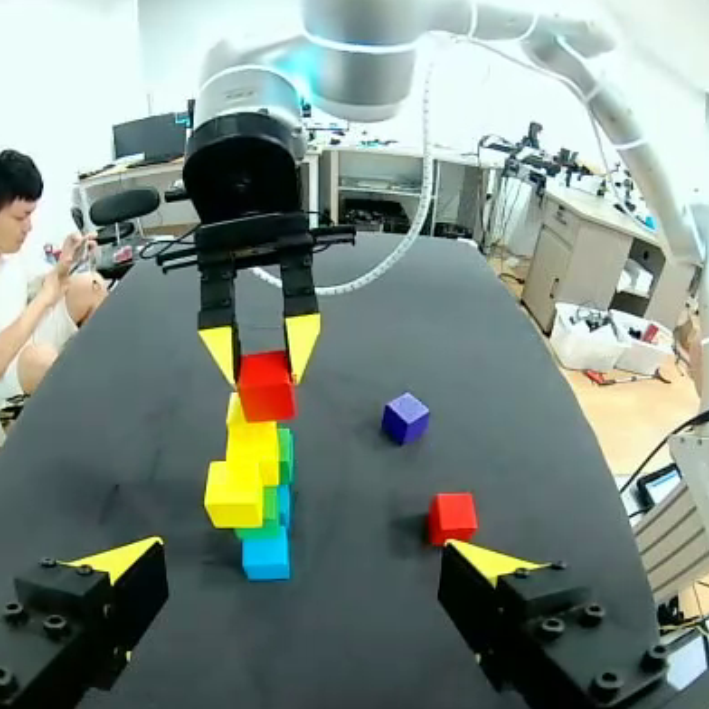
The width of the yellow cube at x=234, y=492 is 3 centimetres.
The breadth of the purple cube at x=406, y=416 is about 4 centimetres.
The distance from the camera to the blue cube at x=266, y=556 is 24 centimetres.
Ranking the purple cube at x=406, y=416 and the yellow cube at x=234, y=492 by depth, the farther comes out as the purple cube.
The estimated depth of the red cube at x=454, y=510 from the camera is 26 centimetres.
